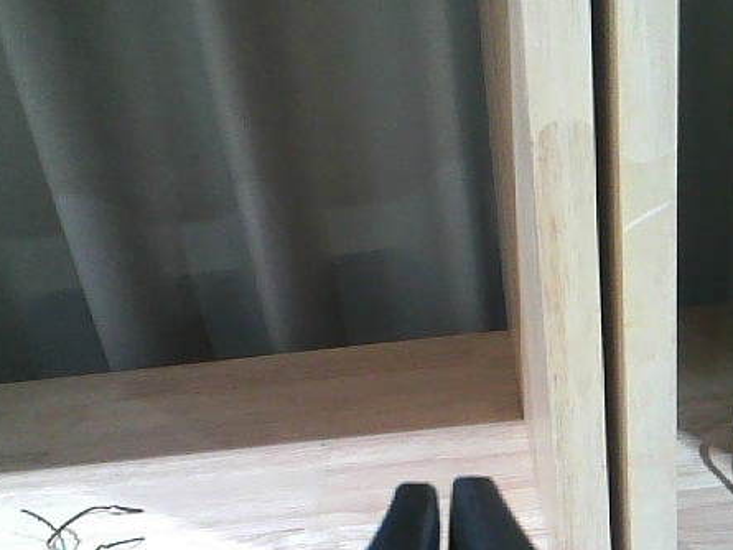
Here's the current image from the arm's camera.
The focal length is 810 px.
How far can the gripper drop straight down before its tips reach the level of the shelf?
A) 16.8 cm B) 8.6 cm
A

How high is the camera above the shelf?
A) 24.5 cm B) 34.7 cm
A

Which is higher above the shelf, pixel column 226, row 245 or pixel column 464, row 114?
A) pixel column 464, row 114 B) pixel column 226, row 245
A

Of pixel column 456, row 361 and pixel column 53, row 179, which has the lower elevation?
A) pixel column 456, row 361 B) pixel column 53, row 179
A

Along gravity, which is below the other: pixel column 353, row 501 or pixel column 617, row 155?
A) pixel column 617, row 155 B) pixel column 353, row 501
B

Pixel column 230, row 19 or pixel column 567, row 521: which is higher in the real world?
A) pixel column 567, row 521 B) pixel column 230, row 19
B

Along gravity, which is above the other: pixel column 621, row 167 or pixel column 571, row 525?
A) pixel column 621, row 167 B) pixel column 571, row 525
A

